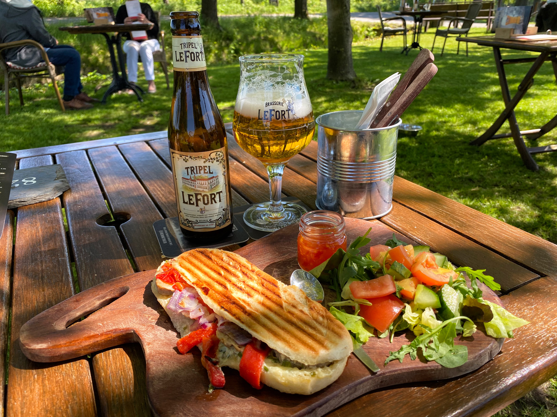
> Assess if the grilled panini sandwich at (x=250, y=322) is at a larger distance from the camera than the beer bottle at (x=196, y=138). Return a boolean.
false
> Between the tulip beer glass at (x=272, y=127) and the metal tin cutlery holder at (x=355, y=165), how far is it? A rough figure will do.
Around 95 mm, point to point.
> The beer bottle at (x=196, y=138) is how far from the spot at (x=270, y=145)? A rough figure will do.
My estimate is 75 mm.
> Does the paper coaster at (x=182, y=244) sit beyond the 700 mm mark from the camera? Return a boolean.
false
